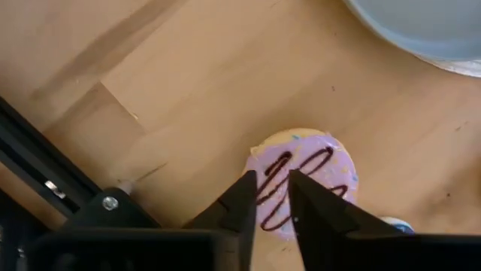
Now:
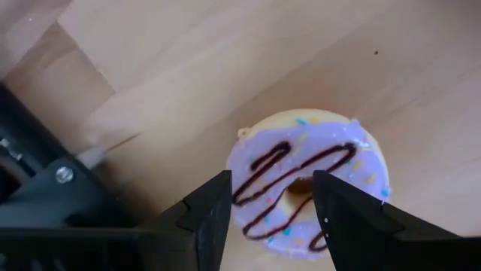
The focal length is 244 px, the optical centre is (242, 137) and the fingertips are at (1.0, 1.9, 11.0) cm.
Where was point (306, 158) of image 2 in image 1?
[302, 160]
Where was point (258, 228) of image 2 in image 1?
[273, 220]
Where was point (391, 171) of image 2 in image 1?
[356, 164]
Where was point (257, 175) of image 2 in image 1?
[270, 177]
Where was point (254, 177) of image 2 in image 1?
[268, 179]
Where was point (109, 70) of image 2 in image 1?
[142, 115]
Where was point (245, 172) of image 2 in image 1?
[262, 176]
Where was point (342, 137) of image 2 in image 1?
[323, 143]
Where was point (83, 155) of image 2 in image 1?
[120, 186]
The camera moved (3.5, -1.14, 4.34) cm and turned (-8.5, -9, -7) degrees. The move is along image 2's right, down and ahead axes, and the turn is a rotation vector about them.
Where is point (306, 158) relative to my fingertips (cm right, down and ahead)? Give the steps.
In image 1: (302, 160)
Lens distortion: small
Corrected for the turn = (302, 160) rotated by (8.5, 9, 7) degrees = (343, 134)
Shift in x = 343 - 306 = 37 px
Pixels from centre = 343 - 242 = 101 px
Depth = (focal length × move right - pixels from centre × move ahead) / shift = (244 × 3.5 - 101 × 4.34) / 37 = (854 - 438.34) / 37 = 415.66 / 37 = 11.2 cm
Right of the camera = (x - centre x) × depth / focal length = (306 - 242) × 11.2 / 244 = 2.9 cm
Down from the camera = (y - centre y) × depth / focal length = (158 - 137) × 11.2 / 244 = 1.0 cm
Offset = (right, down, depth) - fingertips = (2.9, 1.0, 11.2) - (1.0, 1.9, 11.0) = (1.9, -0.9, 0.2) cm
Between the fingers? maybe
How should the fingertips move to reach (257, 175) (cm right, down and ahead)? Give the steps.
In image 1: (270, 177)
Lens distortion: small
Corrected for the turn = (270, 177) rotated by (8.5, 9, 7) degrees = (306, 147)
Shift in x = 306 - 257 = 49 px
Pixels from centre = 306 - 242 = 64 px
Depth = (focal length × move right - pixels from centre × move ahead) / shift = (244 × 3.5 - 64 × 4.34) / 49 = (854 - 277.76) / 49 = 576.24 / 49 = 11.8 cm
Right of the camera = (x - centre x) × depth / focal length = (257 - 242) × 11.8 / 244 = 0.7 cm
Down from the camera = (y - centre y) × depth / focal length = (175 - 137) × 11.8 / 244 = 1.8 cm
Offset = (right, down, depth) - fingertips = (0.7, 1.8, 11.8) - (1.0, 1.9, 11.0) = (-0.3, -0.1, 0.8) cm
Between the fingers? maybe
